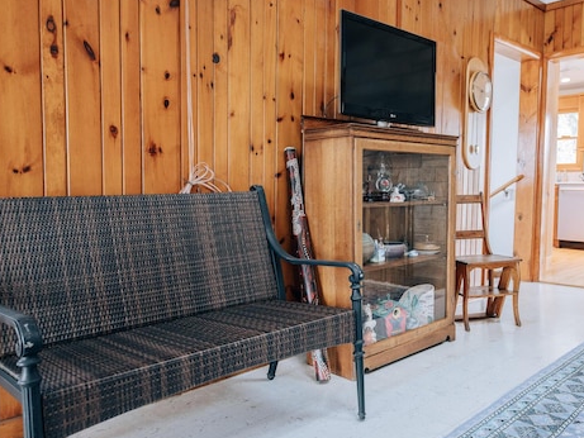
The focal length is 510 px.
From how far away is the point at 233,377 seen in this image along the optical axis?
2493 mm

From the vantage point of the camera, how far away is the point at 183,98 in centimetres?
232

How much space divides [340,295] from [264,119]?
0.97 meters

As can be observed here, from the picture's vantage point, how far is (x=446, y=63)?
368 centimetres

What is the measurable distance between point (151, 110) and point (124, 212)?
1.65ft

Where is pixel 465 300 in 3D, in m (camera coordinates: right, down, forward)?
(1.12, 0.53, 3.24)

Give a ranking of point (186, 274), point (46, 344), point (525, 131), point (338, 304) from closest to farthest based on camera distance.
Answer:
point (46, 344)
point (186, 274)
point (338, 304)
point (525, 131)

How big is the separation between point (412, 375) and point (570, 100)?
7.02 meters

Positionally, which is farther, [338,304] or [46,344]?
[338,304]

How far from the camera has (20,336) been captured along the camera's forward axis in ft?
4.15

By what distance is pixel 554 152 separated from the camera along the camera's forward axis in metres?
5.12

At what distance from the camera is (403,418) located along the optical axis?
201cm

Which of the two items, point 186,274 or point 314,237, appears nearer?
point 186,274

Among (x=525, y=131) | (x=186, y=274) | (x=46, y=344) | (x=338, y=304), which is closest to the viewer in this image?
(x=46, y=344)

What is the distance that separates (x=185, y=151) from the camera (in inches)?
92.4

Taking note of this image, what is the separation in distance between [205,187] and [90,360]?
1068 mm

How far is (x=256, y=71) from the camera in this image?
2.58m

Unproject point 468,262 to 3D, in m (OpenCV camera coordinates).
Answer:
(1.13, 0.28, 3.19)

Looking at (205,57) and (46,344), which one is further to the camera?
(205,57)

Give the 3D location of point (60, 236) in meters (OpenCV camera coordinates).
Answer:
(-0.80, 0.06, 1.82)

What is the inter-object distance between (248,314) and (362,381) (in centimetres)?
52

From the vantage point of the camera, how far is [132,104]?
2.18m

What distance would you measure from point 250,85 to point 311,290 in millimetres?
1060
